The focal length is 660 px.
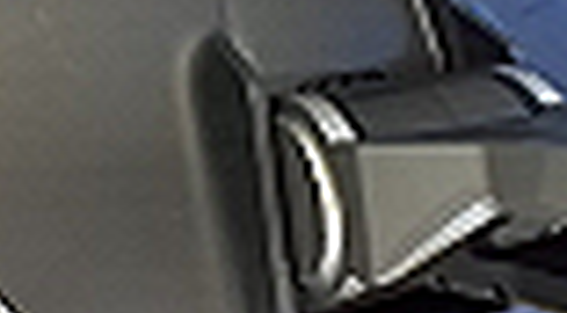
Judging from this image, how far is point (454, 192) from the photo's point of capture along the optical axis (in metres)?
0.322

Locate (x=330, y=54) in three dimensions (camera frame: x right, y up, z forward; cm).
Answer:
(3.5, 7.8, 50.6)

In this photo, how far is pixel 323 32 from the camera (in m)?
0.506

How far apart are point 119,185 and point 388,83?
0.179 meters

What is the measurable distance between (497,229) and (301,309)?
6.14 inches

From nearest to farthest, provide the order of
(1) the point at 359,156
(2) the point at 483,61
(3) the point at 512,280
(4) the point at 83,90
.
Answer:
(3) the point at 512,280 → (1) the point at 359,156 → (4) the point at 83,90 → (2) the point at 483,61

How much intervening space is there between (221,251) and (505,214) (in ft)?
0.592

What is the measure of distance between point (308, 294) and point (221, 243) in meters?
0.062

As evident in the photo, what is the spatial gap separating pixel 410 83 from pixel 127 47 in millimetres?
181

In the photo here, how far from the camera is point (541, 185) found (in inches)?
11.19

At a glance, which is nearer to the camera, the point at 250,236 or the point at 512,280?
the point at 512,280

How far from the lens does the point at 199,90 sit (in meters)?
0.424

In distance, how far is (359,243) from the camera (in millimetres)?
369

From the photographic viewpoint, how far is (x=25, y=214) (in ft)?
1.273

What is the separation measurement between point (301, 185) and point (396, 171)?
6.6 centimetres

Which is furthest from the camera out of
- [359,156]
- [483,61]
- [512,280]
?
[483,61]

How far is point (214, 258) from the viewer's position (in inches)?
16.51

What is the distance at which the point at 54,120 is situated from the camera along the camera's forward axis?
0.396 metres

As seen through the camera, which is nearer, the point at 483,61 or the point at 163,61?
the point at 163,61

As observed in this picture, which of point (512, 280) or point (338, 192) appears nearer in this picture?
point (512, 280)

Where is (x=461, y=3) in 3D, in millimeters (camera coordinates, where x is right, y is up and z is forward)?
(139, 121, 528)

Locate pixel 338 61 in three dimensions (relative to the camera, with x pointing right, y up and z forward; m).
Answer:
(0.041, 0.073, 0.508)

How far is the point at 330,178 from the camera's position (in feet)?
1.233
